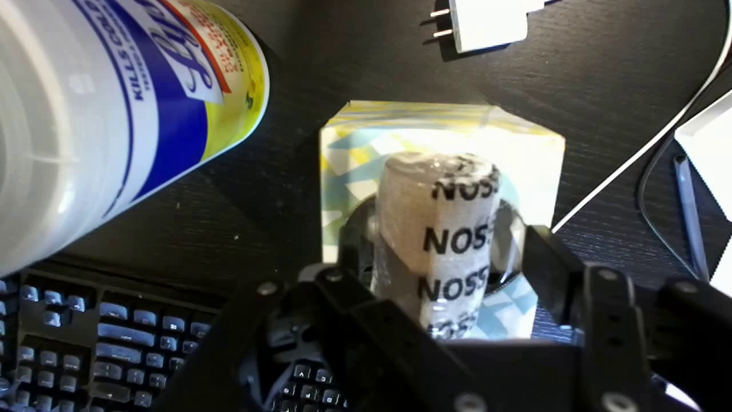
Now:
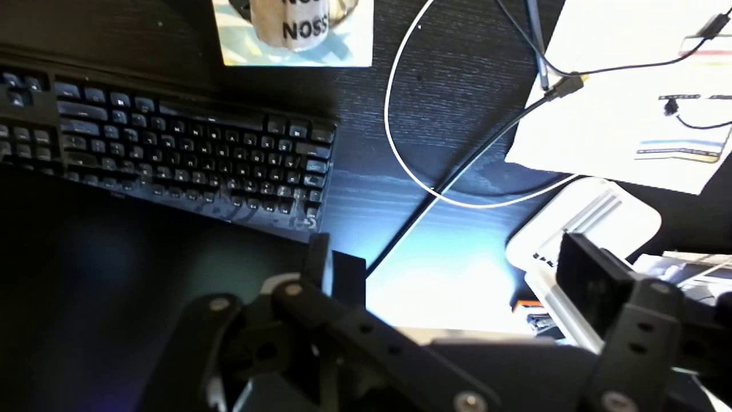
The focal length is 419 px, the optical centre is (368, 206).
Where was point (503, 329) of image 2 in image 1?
out of view
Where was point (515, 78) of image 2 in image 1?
hidden
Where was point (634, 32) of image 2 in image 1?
out of view
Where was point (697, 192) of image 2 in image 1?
out of view
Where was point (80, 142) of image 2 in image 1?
[115, 370]
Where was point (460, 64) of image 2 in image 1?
hidden
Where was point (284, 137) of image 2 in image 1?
hidden
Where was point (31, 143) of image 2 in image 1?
[57, 370]
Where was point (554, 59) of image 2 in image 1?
[722, 290]
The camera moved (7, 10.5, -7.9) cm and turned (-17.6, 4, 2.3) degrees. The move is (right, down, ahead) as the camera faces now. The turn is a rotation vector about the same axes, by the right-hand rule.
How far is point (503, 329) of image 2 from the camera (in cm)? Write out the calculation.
Match in image 1: out of view, so can't triangulate
Depth by eye ≈ 74.7 cm
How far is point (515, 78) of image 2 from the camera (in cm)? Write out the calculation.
Match in image 1: hidden, so can't triangulate
Depth by eye ≈ 46.6 cm
